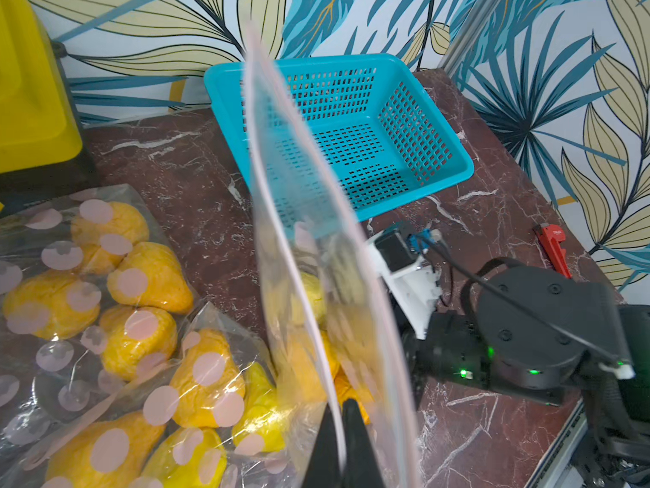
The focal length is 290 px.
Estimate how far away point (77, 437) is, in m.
0.223
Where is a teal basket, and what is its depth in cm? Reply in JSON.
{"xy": [391, 146], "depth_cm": 57.0}
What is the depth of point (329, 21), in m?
0.508
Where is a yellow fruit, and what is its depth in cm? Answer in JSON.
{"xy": [93, 460], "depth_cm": 21.4}
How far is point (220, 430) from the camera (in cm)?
25.6
